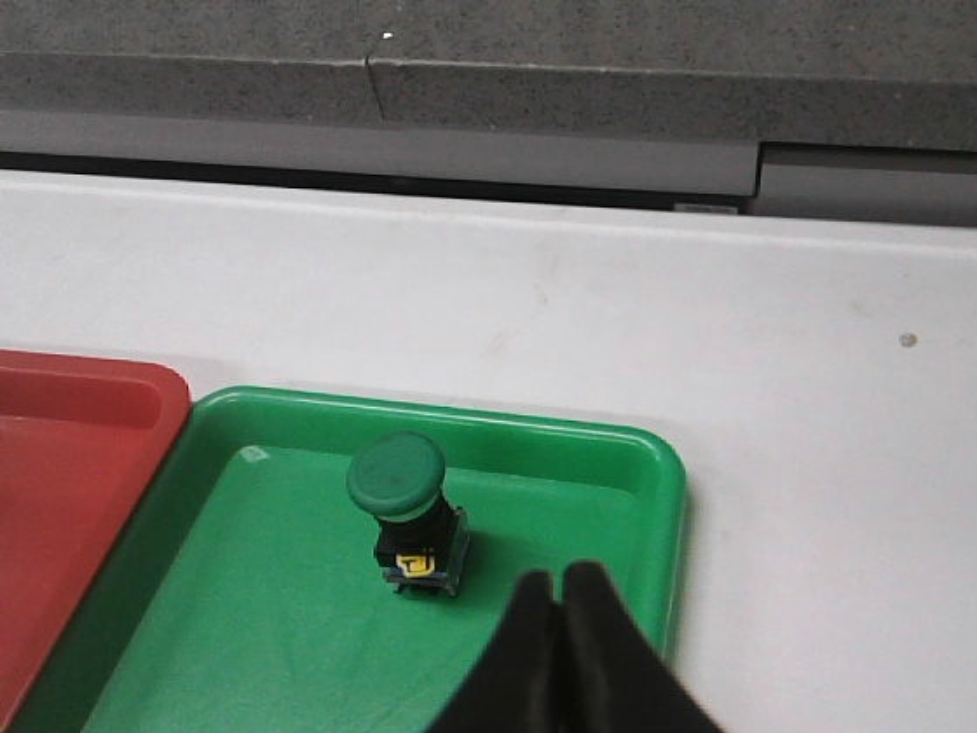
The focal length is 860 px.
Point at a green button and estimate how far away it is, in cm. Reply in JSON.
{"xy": [396, 475], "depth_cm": 32.9}
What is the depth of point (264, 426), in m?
0.437
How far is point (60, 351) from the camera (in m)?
0.503
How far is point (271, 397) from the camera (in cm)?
43.0
